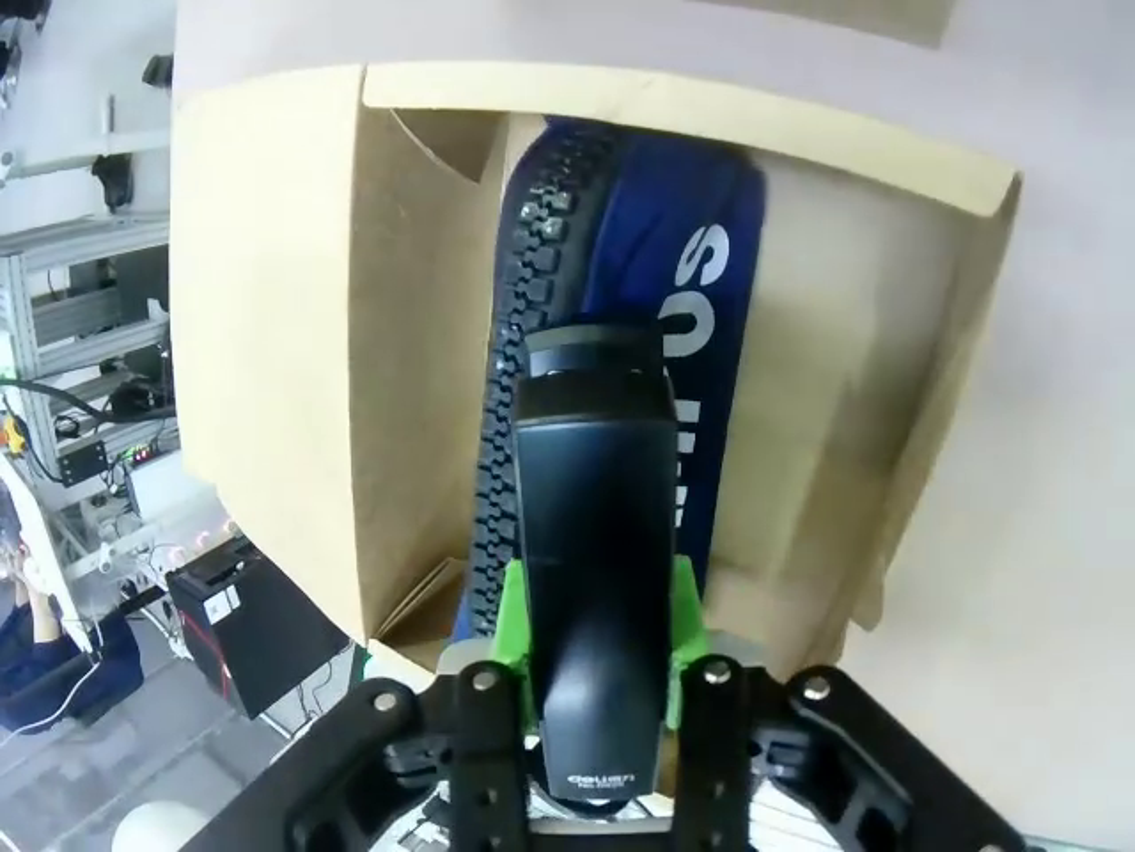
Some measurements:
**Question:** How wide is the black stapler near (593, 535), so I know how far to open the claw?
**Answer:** ~2.6 cm

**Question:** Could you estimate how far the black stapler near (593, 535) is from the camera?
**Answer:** ~10.5 cm

